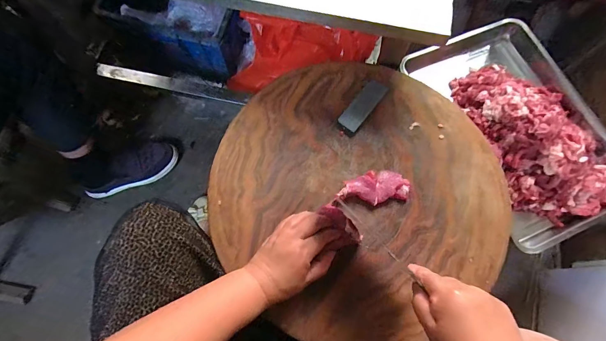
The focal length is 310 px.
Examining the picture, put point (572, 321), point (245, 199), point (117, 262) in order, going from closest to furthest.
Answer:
point (117, 262) < point (245, 199) < point (572, 321)

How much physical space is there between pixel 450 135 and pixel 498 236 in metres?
0.17

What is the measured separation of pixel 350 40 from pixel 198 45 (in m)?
0.41

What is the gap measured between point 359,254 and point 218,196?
0.23 meters

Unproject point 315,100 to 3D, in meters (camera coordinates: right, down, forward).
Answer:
(0.022, -0.123, 0.547)

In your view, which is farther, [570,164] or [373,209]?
[570,164]

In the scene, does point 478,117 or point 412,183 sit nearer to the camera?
point 412,183

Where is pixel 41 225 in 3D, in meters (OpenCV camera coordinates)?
(-0.690, 0.146, 0.826)

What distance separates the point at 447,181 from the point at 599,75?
28.51 inches

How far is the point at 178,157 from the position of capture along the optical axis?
90.3 centimetres

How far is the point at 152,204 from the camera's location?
40.6 centimetres

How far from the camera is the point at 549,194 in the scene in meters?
0.61

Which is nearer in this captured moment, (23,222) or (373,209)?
(373,209)

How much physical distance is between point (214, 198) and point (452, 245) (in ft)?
1.21

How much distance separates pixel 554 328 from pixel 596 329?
0.10 metres

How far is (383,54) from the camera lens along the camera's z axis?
2.039 ft

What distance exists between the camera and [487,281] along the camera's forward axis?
0.45 m

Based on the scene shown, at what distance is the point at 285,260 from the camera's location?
1.288 ft

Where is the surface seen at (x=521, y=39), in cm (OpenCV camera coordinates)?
(52.3, -31.4, 74.9)

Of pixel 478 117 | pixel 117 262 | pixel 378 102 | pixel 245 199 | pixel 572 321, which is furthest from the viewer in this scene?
pixel 572 321

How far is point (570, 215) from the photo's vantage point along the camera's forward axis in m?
0.64

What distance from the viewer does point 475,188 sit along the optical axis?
0.50 metres

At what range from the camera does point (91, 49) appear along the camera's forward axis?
32.46 inches
